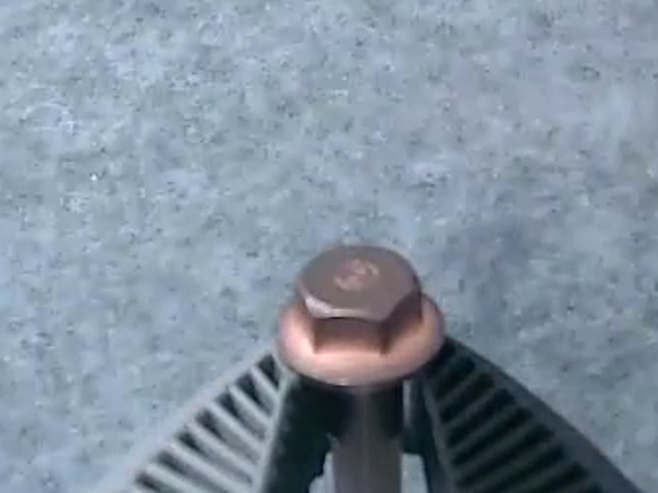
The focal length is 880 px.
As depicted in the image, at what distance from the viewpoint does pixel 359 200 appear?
7.12 inches

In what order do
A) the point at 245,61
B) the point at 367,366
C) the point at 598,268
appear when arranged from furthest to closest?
the point at 245,61 > the point at 598,268 > the point at 367,366

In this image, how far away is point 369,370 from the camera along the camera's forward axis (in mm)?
107

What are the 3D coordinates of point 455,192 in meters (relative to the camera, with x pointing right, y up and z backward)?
(0.026, 0.011, -0.179)

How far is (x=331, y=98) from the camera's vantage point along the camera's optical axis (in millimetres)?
187

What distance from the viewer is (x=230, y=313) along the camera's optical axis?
0.18 meters

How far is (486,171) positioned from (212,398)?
91 millimetres

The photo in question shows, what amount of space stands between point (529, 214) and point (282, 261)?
0.166 ft

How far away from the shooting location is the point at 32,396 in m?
0.18

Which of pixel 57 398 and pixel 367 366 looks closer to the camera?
pixel 367 366

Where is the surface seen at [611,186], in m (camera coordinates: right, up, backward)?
(0.057, 0.012, -0.175)

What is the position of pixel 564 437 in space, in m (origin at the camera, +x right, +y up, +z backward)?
(0.027, -0.022, -0.098)

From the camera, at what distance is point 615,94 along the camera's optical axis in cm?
17.9

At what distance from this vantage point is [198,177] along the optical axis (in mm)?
186

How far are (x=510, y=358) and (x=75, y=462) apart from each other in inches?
3.38

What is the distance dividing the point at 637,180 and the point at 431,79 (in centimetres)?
4.8

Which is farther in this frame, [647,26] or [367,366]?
[647,26]

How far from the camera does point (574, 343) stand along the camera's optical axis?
16.9 centimetres

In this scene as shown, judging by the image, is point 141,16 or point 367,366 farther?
point 141,16

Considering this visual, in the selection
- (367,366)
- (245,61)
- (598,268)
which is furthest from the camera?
(245,61)

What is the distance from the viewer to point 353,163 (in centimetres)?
18.3

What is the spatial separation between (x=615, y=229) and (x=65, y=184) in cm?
11.3
